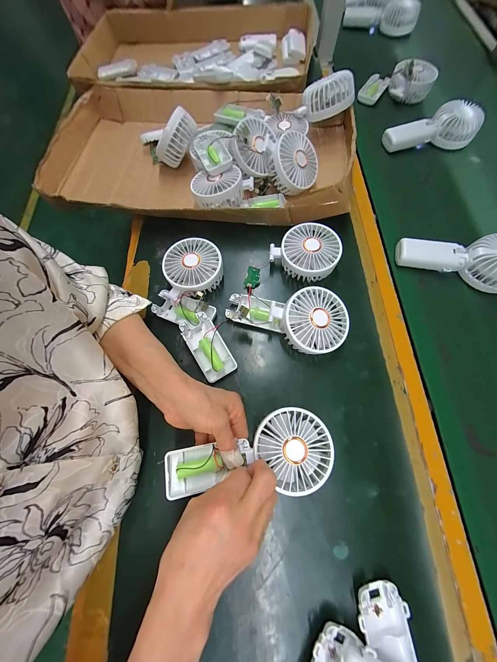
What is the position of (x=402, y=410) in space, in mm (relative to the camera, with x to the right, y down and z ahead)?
(198, 103, 304)

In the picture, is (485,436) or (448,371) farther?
(448,371)

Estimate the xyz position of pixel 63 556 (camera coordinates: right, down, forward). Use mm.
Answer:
(-160, 195, 204)

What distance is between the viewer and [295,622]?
241 millimetres

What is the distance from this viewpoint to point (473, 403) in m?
0.333

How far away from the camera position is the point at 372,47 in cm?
65.4

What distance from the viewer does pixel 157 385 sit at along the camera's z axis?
25.7cm

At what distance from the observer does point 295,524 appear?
0.270 meters

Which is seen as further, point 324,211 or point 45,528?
point 324,211

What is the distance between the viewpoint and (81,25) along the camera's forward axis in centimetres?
71.6

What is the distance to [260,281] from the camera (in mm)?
393

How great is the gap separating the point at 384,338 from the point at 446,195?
0.456 metres

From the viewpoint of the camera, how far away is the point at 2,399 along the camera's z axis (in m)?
0.165

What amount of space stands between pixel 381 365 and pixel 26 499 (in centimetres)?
39.1

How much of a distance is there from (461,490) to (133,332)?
44.8 cm

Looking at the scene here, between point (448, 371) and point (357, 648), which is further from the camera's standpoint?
point (448, 371)

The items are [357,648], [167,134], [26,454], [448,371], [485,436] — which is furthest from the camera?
[167,134]

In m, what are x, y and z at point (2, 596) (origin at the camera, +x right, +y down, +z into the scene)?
(-0.161, 0.174, 0.154)

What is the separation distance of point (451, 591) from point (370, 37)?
45.89 inches

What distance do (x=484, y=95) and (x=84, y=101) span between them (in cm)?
100.5

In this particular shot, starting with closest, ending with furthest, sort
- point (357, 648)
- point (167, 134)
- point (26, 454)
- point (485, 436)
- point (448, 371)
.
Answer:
point (26, 454) → point (357, 648) → point (485, 436) → point (448, 371) → point (167, 134)

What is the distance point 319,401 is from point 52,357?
0.950 feet

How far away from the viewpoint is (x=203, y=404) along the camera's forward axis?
0.244 m
